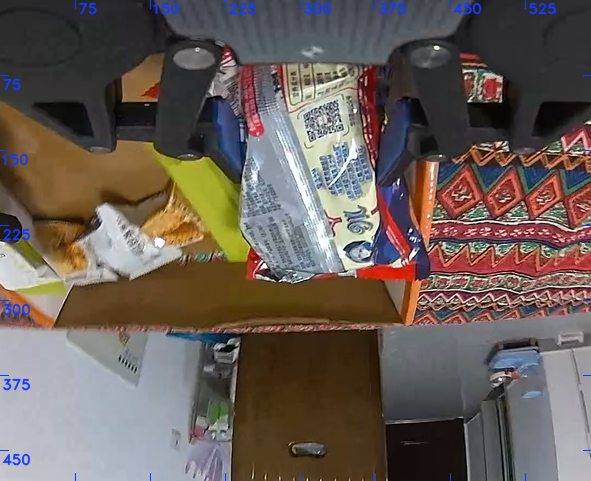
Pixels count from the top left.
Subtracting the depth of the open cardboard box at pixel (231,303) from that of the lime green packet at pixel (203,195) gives -0.064 m.
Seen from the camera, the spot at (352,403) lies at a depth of 0.910 m.
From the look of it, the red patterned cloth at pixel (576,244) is 0.295 m from the camera.
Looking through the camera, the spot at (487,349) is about 2.334 m away.
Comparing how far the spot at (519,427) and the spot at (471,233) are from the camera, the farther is the spot at (519,427).
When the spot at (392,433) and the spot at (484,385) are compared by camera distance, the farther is the spot at (392,433).
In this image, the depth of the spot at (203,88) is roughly 0.073 m.
